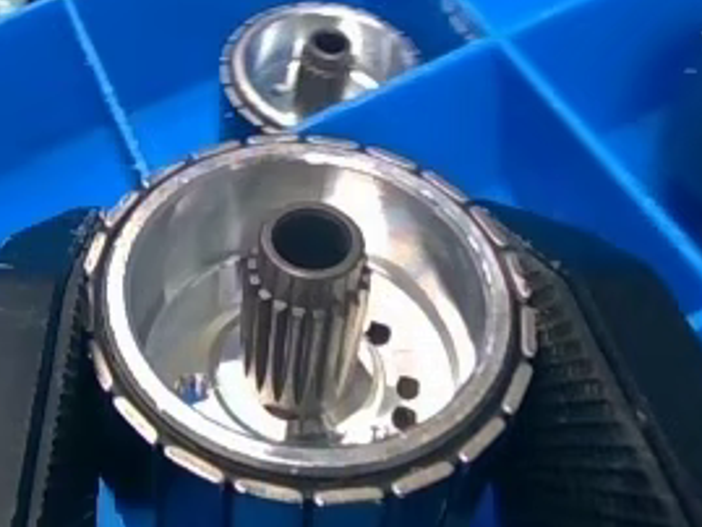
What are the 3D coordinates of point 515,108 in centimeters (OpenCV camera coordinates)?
(2.3, -2.3, 15.5)

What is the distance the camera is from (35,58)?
0.171 m

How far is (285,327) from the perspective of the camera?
0.077m

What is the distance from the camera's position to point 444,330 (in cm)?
8.5

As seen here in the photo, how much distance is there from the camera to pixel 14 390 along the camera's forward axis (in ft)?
0.223

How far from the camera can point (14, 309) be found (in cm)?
7.5

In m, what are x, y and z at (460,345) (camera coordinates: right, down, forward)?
(0.008, 0.006, 0.084)

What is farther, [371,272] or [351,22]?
[351,22]

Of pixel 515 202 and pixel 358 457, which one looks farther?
pixel 515 202

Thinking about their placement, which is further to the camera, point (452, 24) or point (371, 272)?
point (452, 24)

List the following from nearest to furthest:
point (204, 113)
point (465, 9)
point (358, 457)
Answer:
point (358, 457) → point (465, 9) → point (204, 113)

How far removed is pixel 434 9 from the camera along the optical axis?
0.558ft

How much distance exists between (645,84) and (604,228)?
40 mm

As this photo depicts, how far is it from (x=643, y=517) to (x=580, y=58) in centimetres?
10.7

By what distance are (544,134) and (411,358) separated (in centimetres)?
7.6

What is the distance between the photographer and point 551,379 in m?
0.082

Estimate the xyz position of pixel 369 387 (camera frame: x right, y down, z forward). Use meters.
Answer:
(0.001, 0.009, 0.082)

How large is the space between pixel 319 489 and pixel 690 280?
7.3cm

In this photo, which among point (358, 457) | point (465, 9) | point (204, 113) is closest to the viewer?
point (358, 457)

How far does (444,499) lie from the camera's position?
0.080 meters

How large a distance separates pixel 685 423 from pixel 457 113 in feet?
0.300

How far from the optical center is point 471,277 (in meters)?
0.085
